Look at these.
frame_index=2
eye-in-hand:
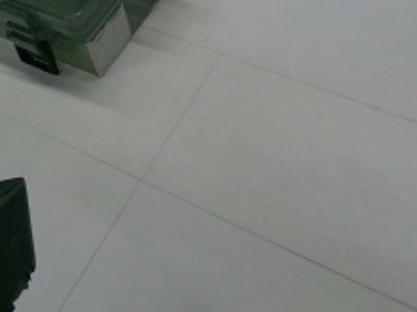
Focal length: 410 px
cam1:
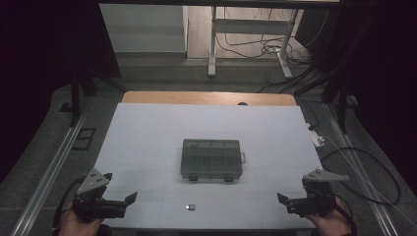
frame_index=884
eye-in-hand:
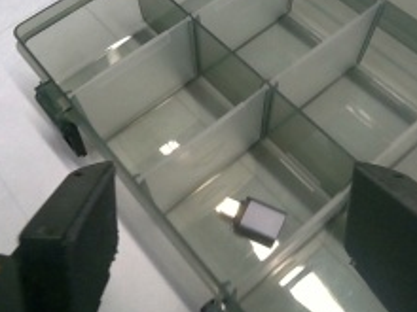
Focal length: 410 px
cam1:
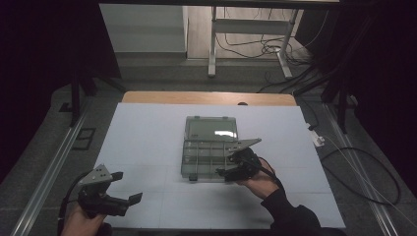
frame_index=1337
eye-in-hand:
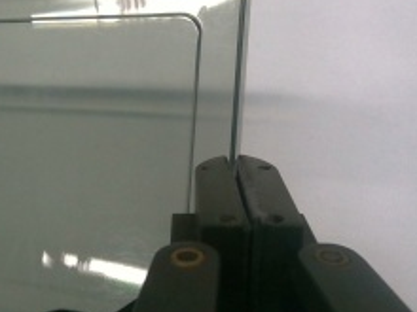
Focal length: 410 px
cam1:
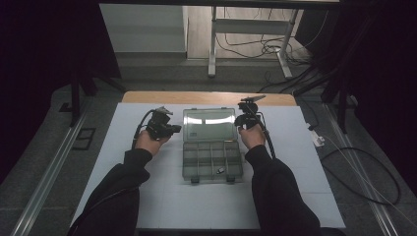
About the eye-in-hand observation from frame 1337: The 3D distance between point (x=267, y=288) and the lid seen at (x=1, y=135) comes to 15.2 centimetres.
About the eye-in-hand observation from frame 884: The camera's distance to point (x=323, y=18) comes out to 22.7 centimetres.
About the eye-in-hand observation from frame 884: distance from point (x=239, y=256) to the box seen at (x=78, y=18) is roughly 13.3 centimetres
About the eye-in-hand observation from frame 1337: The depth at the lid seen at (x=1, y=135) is 18.2 centimetres.
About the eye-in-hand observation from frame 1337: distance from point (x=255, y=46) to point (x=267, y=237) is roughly 11.8 centimetres
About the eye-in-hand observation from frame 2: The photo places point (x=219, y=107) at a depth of 23.3 centimetres.
